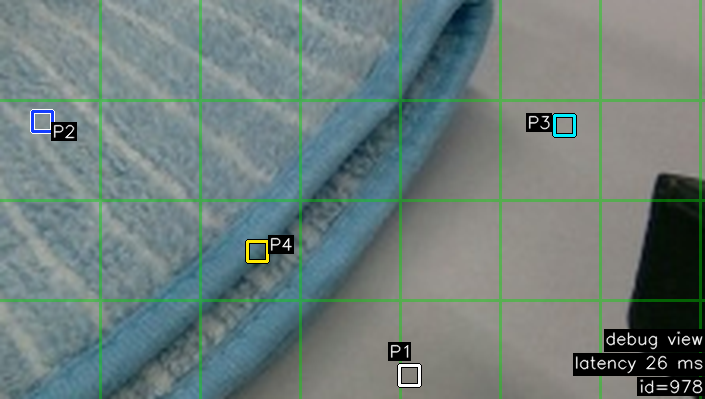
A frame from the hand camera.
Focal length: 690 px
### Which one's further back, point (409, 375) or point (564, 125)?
Point (564, 125), it's more distant.

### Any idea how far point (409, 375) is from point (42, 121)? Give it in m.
It comes to 0.100 metres.

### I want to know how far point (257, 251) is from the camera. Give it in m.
It's 0.135 metres away.

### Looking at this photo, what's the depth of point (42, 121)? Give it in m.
Depth: 0.154 metres.

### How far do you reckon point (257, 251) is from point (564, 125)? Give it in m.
They're about 0.082 metres apart.

